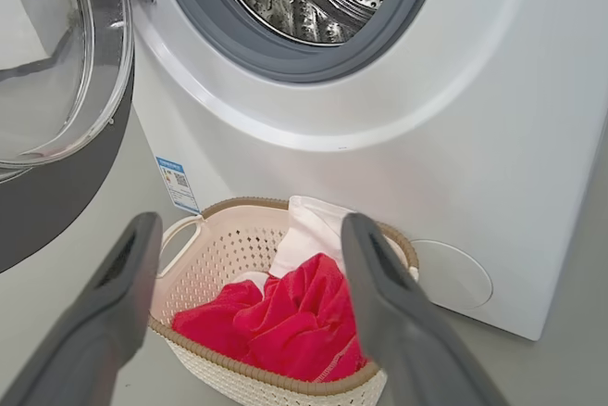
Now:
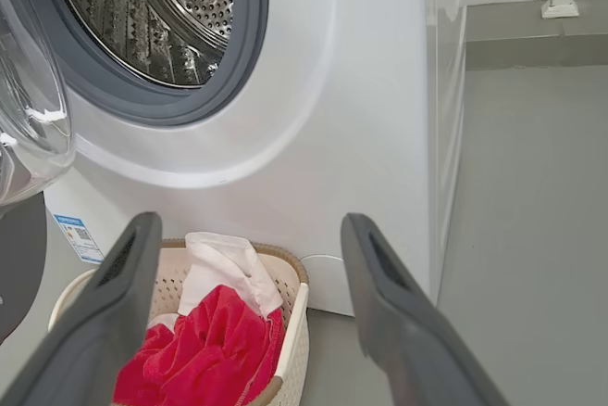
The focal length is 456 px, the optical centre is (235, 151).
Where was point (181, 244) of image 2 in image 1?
[283, 205]
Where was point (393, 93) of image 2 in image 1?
[575, 77]
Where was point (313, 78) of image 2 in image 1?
[475, 49]
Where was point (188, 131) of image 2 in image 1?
[313, 90]
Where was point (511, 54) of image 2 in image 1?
out of view
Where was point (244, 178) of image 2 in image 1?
[367, 147]
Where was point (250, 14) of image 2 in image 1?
out of view
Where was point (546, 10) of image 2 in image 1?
out of view
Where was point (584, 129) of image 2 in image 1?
out of view
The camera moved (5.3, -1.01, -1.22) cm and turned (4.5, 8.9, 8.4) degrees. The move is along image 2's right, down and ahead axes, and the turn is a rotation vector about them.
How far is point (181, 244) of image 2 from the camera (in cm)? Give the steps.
Same point in image 1: (283, 205)
Lens distortion: small
Without the rotation = (283, 205) rotated by (-4.5, -8.9, -8.4) degrees = (222, 239)
Parallax in x = 222 - 181 = 41 px
Pixels from centre = 222 - 235 = -13 px
Depth = (focal length * move right - pixels from centre * move ahead) / parallax = (456 * 5.3 - (-13) * (-1.22)) / 41 = (2416.8 - 15.86) / 41 = 2400.94 / 41 = 58.6 cm
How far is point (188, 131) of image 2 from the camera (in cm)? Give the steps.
Same point in image 1: (313, 90)
Lens distortion: small
Without the rotation = (313, 90) rotated by (-4.5, -8.9, -8.4) degrees = (234, 121)
Parallax in x = 234 - 188 = 46 px
Pixels from centre = 234 - 235 = -1 px
Depth = (focal length * move right - pixels from centre * move ahead) / parallax = (456 * 5.3 - (-1) * (-1.22)) / 46 = (2416.8 - 1.22) / 46 = 2415.58 / 46 = 52.5 cm
